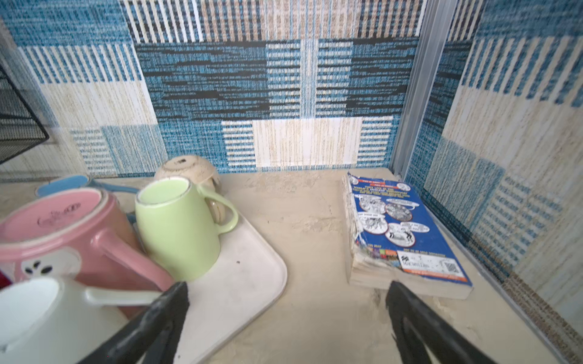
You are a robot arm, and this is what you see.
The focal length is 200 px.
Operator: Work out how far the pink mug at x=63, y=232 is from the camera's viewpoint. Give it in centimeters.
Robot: Estimated at 16.3 centimeters.
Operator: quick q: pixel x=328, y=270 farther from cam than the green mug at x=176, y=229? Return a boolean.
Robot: true
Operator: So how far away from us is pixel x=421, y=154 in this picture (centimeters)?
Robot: 44.6 centimeters from the camera.
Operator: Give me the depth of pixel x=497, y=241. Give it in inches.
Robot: Depth: 11.5 inches.
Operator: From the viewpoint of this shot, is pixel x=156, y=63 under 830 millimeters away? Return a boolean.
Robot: true
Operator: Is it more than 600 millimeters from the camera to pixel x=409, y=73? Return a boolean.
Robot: false
